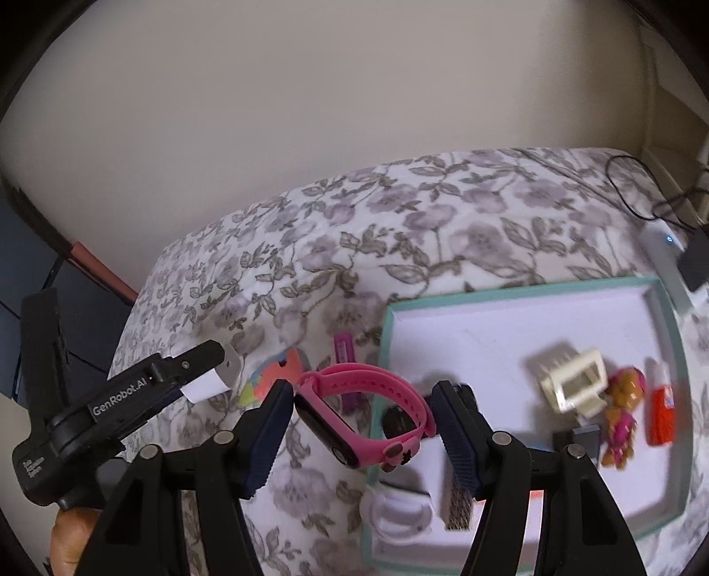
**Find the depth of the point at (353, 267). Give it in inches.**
13.0 inches

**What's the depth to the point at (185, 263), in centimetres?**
58.5 centimetres

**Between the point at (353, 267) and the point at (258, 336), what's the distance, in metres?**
0.154 metres

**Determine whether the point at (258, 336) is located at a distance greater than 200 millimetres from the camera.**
yep

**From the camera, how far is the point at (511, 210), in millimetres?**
280 millimetres

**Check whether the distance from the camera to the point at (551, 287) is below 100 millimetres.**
nope

